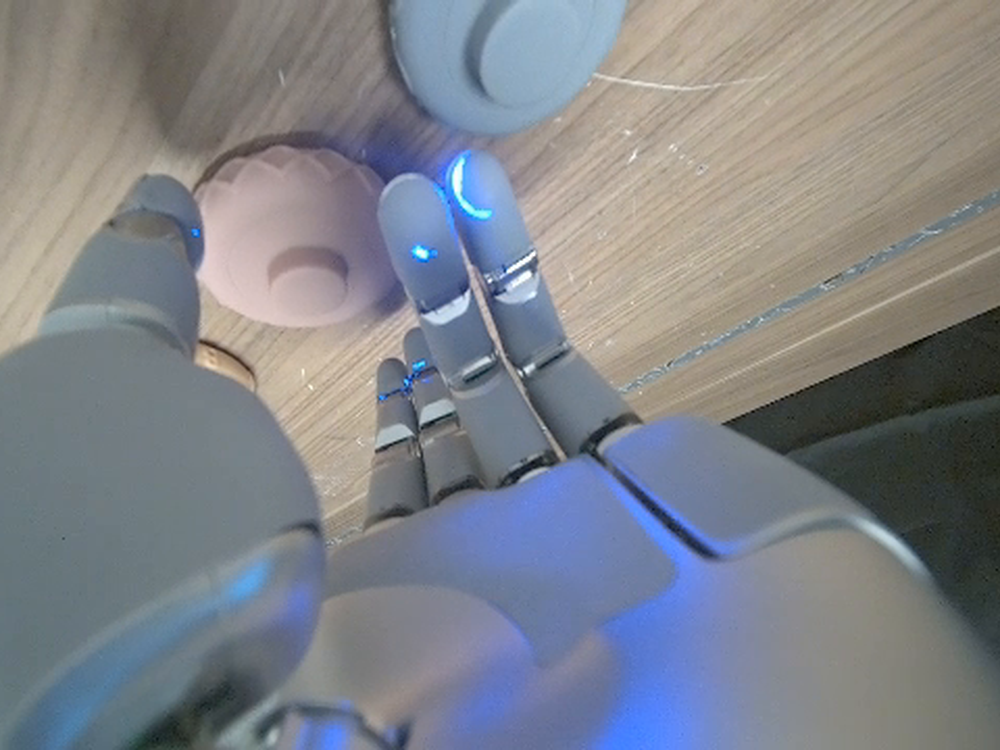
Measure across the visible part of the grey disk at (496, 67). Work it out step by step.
Real size ≈ 5.3 cm
Opposite edges: (396, 67), (596, 67)
Size in the image = 596 - 396 = 200 px
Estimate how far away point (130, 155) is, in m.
0.136
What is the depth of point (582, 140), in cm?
16.8
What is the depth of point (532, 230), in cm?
20.1
